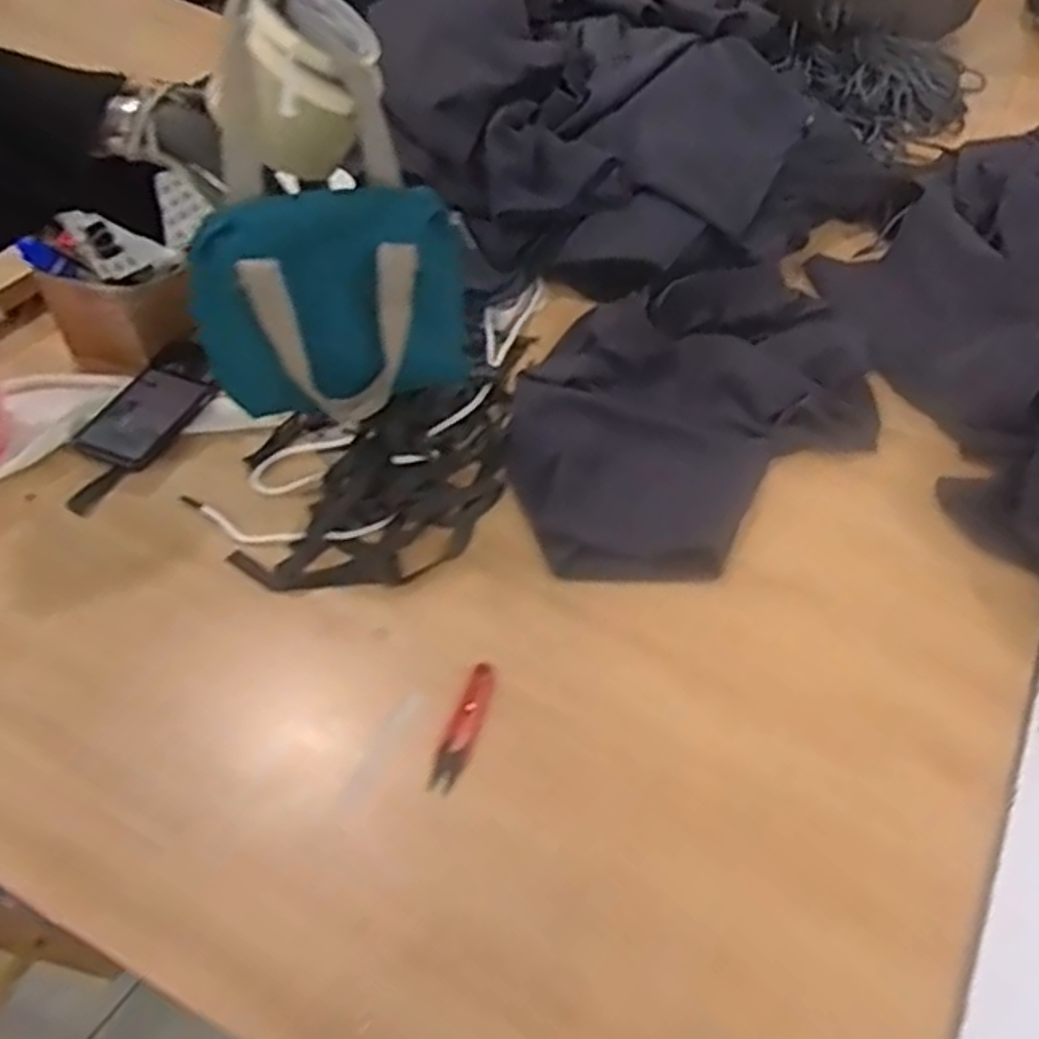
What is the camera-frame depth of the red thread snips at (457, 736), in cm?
67.6
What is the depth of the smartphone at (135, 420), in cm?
86.4
